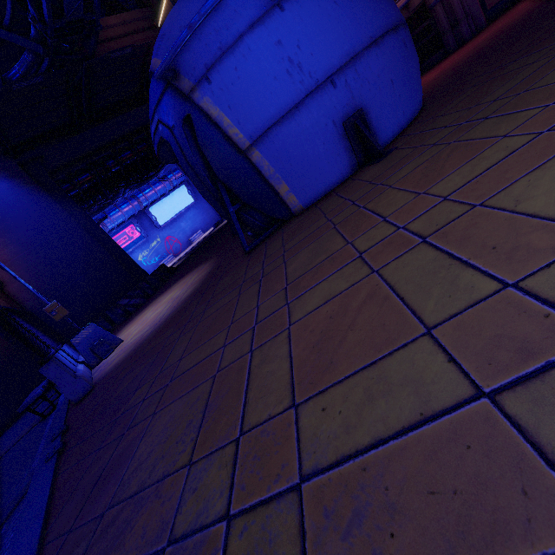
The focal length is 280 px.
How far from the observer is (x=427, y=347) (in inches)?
55.6

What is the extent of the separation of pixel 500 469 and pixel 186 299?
22.7 ft

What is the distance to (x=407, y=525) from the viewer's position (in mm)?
928

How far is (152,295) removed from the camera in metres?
15.0

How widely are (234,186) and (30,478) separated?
19.7 feet

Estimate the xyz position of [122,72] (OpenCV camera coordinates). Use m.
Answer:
(-8.66, -11.47, 15.52)

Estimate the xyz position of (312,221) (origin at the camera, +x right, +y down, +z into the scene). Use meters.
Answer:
(0.63, -1.00, 4.97)

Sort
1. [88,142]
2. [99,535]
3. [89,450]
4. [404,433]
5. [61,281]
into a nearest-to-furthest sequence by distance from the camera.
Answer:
[404,433] < [99,535] < [89,450] < [61,281] < [88,142]

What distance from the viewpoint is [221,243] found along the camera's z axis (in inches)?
502

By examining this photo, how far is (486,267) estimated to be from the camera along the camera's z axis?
5.15 feet

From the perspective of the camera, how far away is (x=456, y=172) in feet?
9.11

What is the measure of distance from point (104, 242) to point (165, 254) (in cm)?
2241

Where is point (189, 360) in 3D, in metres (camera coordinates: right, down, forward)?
(-1.11, 1.04, 3.49)

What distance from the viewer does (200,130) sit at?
5.69 m

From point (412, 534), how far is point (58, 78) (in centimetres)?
1867

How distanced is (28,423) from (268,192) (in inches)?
402

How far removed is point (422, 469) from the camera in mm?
1021

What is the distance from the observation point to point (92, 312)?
611 inches

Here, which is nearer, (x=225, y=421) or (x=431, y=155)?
(x=225, y=421)

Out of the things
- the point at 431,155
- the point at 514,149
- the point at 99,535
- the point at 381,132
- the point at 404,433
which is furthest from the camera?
the point at 381,132

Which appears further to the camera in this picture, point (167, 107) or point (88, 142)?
point (88, 142)

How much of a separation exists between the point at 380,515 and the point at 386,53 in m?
7.03

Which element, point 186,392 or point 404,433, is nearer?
point 404,433
